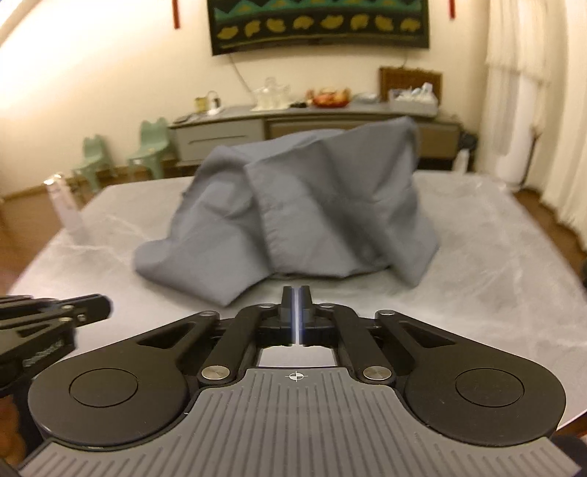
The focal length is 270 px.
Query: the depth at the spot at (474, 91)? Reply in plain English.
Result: It's 5 ft away.
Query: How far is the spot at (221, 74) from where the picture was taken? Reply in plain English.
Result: It's 5 ft away.
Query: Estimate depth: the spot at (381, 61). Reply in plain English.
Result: That's 5 ft.
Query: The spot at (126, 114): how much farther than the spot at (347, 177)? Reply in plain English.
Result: Close to 5 ft.
